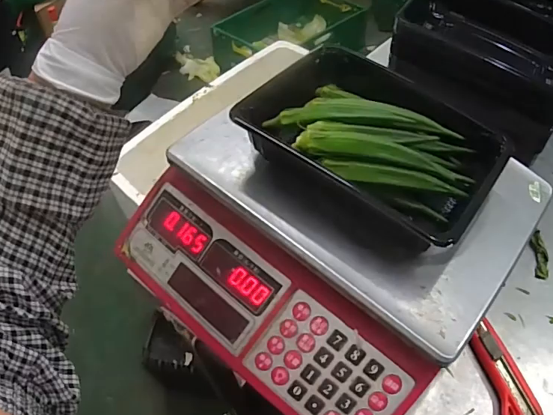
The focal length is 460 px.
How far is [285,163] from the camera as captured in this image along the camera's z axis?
0.388 metres

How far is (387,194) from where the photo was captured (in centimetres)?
35.0

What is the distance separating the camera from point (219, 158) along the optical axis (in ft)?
1.287

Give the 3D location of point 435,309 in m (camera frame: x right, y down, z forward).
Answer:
(0.114, 0.071, 0.309)

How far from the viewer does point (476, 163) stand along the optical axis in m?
0.390

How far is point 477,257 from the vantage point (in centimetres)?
34.0

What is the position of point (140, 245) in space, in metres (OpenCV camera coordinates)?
(-0.128, 0.034, 0.418)

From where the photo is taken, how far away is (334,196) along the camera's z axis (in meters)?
0.372

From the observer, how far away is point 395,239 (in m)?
0.347

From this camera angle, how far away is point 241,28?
2136 mm

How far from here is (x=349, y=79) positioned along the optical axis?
42.5 centimetres
